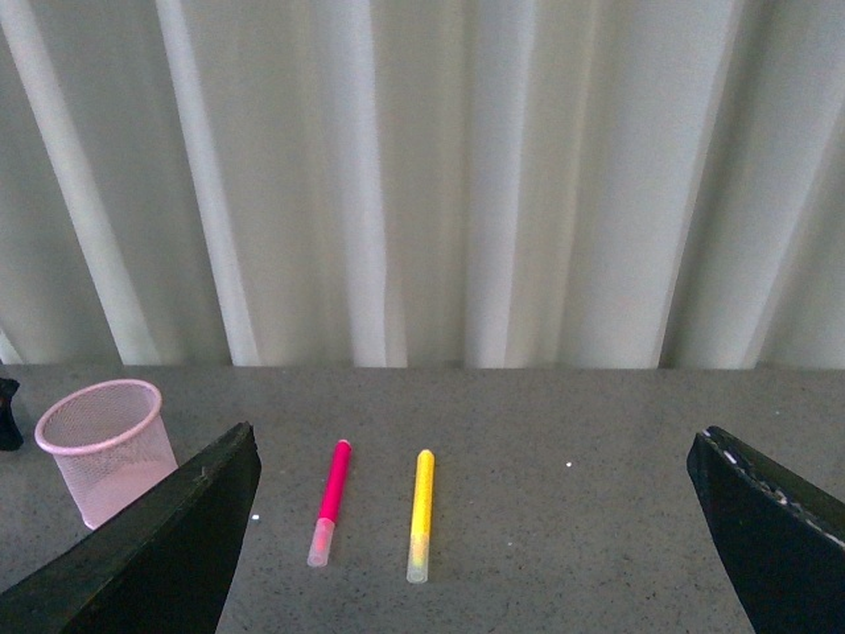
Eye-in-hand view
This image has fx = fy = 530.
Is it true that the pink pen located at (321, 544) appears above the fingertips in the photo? no
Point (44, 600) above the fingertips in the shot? no
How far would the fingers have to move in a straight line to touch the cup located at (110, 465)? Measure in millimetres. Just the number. 397
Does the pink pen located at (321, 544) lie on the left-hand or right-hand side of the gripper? left
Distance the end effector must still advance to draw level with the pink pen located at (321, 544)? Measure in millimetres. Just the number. 198
